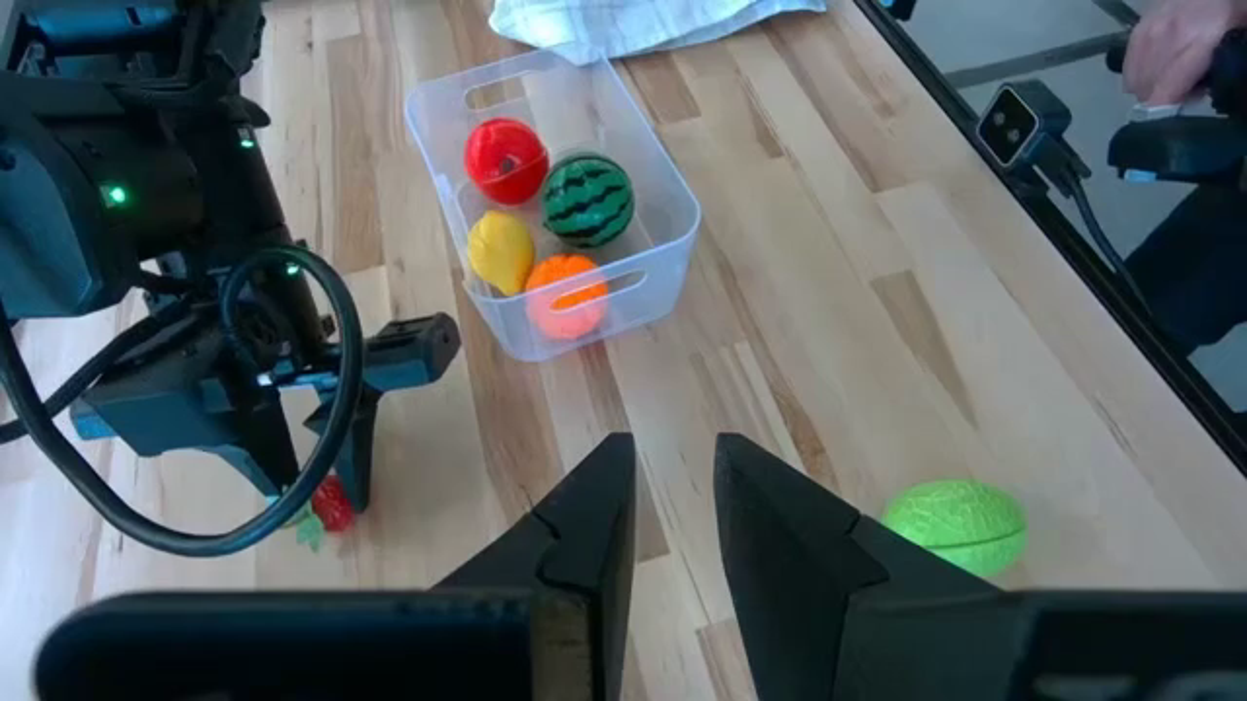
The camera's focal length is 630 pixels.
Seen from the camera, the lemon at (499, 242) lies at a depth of 38.9 centimeters.
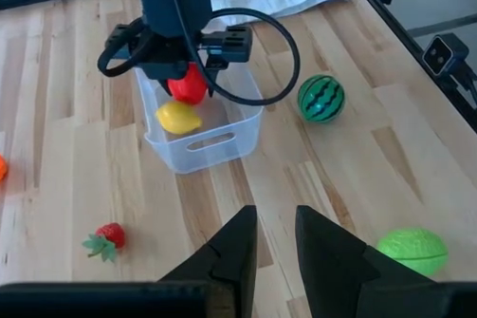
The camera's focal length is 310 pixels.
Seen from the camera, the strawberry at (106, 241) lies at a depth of 33.1 centimeters.
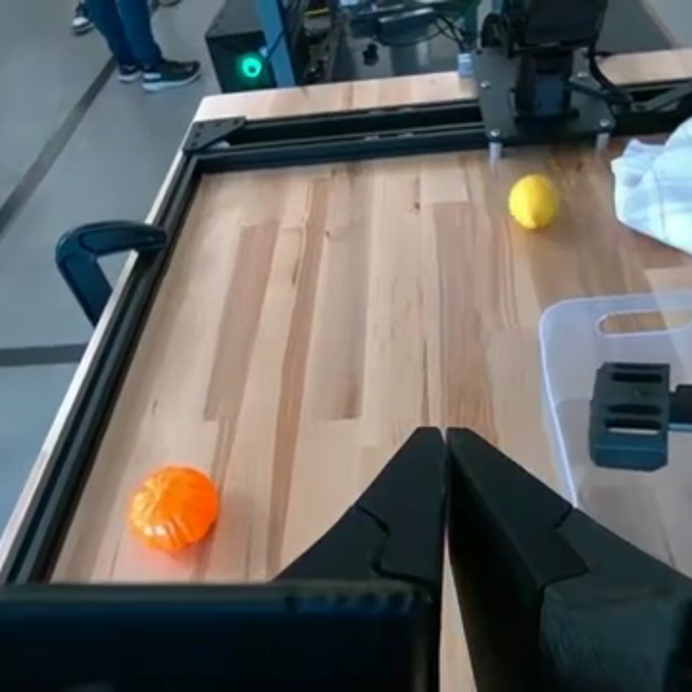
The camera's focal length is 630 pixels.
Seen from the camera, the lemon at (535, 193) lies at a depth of 53.0 centimeters.
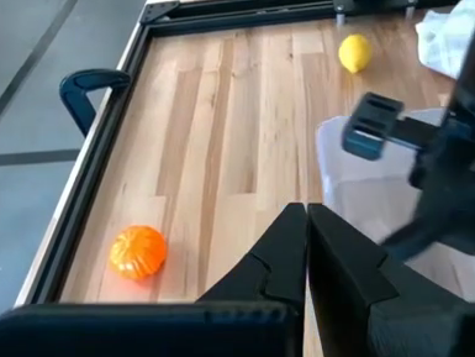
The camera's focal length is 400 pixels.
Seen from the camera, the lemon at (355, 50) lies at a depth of 52.4 centimeters.
